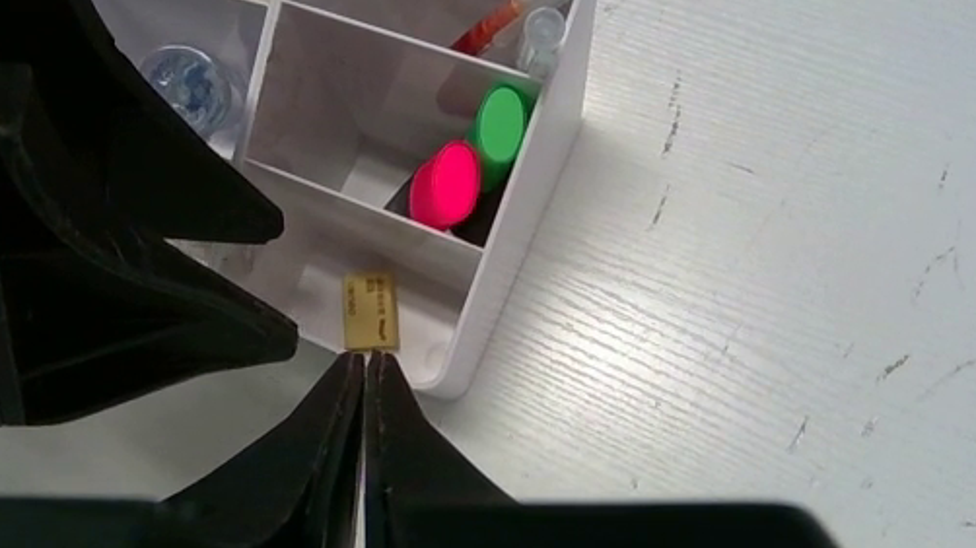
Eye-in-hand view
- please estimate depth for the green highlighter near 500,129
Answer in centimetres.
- 23 centimetres
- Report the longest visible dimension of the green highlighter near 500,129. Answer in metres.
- 0.03 metres
